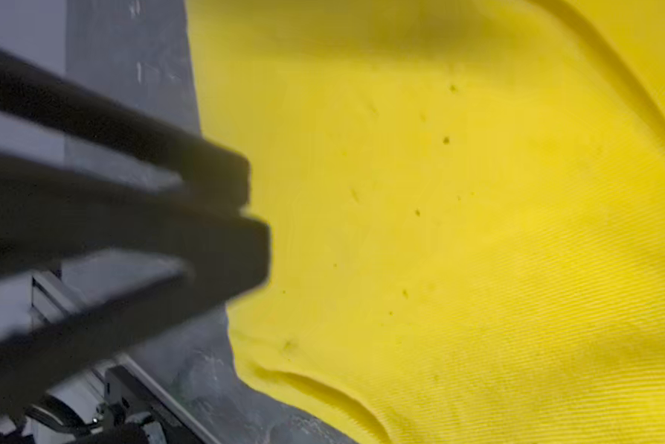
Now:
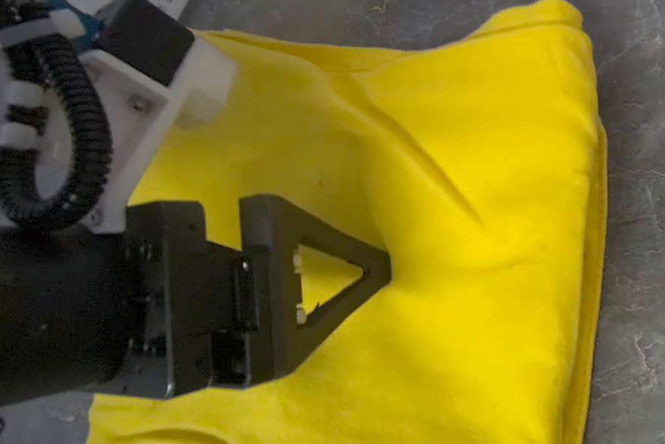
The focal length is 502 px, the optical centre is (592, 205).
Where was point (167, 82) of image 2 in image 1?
moved
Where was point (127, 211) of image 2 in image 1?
moved
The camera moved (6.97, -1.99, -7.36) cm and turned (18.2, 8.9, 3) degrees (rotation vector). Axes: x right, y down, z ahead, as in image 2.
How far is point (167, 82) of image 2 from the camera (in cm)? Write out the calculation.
In image 1: it moved, so can't triangulate
Depth by eye ≈ 20.3 cm
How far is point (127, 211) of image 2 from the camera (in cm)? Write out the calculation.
In image 1: it moved, so can't triangulate
Depth by eye ≈ 18.3 cm
